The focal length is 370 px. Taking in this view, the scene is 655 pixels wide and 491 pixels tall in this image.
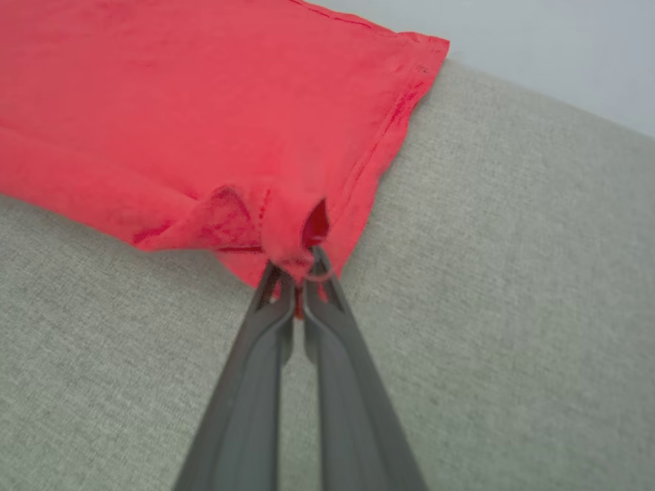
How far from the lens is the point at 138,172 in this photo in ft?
0.573

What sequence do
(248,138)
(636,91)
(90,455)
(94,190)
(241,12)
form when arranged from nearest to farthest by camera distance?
(90,455), (94,190), (248,138), (241,12), (636,91)

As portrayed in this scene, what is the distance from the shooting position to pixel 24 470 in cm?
12.3

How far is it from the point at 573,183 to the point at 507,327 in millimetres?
125

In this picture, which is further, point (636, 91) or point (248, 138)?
point (636, 91)

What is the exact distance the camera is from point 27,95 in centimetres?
19.2

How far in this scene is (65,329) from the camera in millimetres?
145

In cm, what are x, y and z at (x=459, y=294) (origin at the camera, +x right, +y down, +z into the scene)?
(6.5, 2.4, 18.6)

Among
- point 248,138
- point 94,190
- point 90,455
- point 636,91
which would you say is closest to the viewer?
point 90,455

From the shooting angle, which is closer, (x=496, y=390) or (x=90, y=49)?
(x=496, y=390)

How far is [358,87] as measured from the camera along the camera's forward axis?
24.3 cm

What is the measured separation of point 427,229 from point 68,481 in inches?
7.61

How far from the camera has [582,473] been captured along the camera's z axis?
0.514 feet

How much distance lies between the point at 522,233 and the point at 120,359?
213 mm

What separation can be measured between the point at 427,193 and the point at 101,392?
0.189 m

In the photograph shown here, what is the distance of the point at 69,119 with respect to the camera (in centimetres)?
18.6

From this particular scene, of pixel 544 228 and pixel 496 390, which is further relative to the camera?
pixel 544 228

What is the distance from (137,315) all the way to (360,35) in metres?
0.261

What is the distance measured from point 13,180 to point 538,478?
0.270 metres

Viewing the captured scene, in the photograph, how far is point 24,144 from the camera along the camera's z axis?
0.567 feet

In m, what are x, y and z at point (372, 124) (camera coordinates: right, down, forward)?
(0.027, -0.074, 0.224)

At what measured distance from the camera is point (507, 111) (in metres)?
0.279

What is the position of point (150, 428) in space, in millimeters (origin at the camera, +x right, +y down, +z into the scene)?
(-68, 71, 136)
